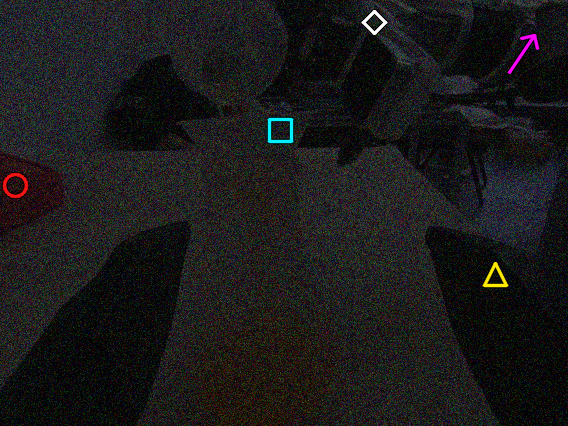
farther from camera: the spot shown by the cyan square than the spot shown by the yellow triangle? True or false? True
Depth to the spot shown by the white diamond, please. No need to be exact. Approximately 18 cm
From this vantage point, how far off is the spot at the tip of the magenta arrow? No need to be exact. Approximately 26 cm
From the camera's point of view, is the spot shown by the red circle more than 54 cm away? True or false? False
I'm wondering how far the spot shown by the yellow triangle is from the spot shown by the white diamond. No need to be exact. Approximately 16 cm
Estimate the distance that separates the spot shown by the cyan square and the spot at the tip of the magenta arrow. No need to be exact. Approximately 25 cm
